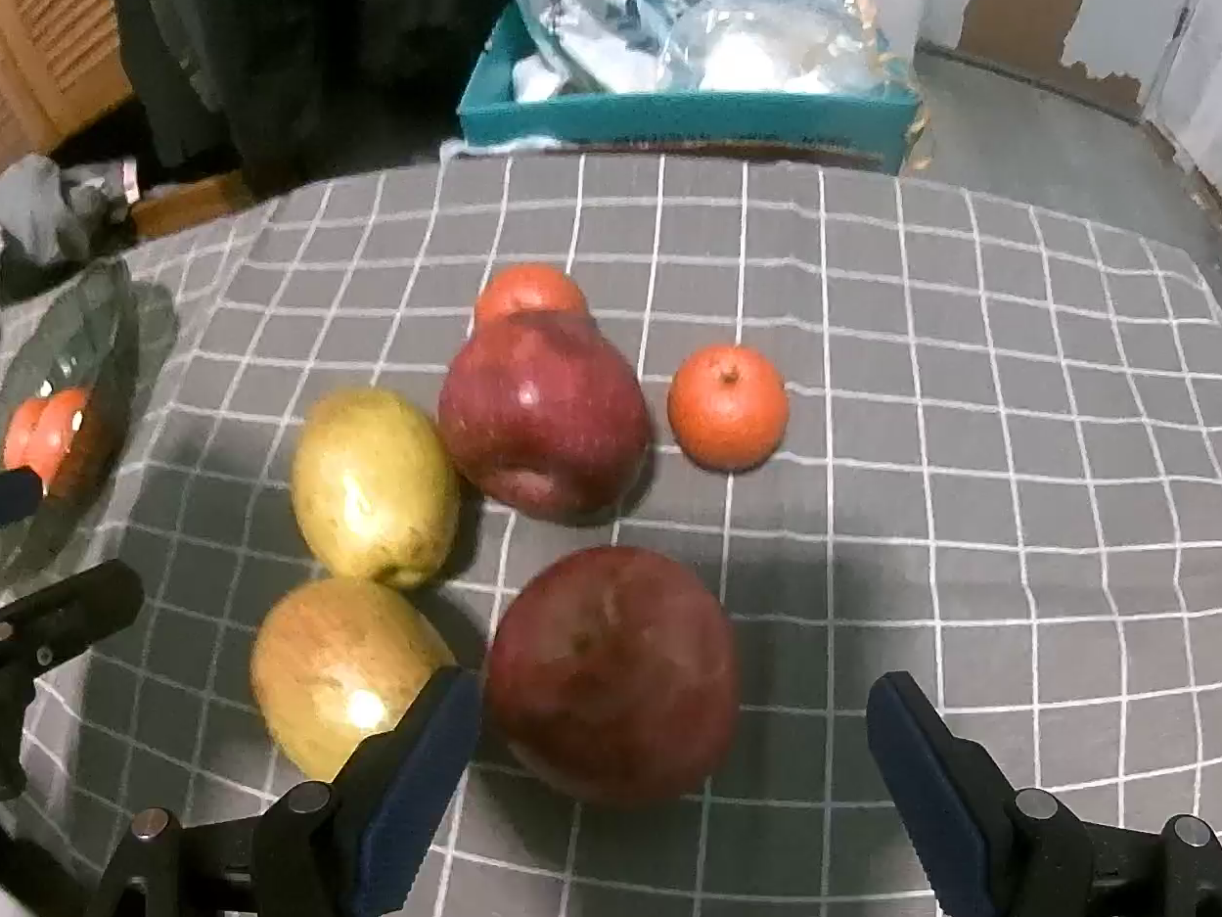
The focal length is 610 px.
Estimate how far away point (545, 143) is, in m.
0.378
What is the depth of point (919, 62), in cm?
103.6
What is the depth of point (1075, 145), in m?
0.921
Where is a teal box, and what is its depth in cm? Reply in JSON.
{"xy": [872, 130], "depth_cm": 36.5}
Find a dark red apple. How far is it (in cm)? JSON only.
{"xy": [611, 677], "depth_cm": 14.1}
